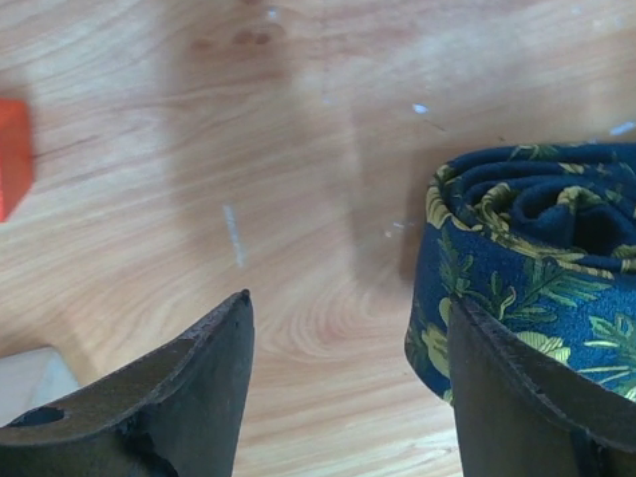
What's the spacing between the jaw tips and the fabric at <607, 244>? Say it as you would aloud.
seven centimetres
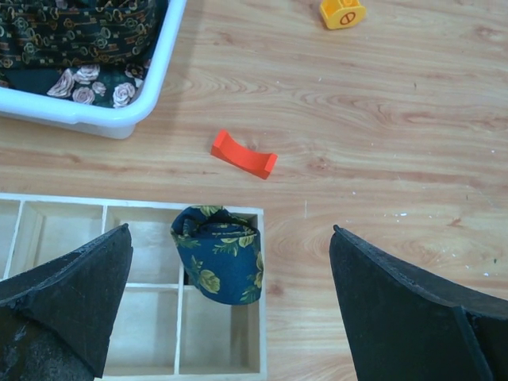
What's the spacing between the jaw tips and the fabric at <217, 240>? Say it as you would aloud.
fourteen centimetres
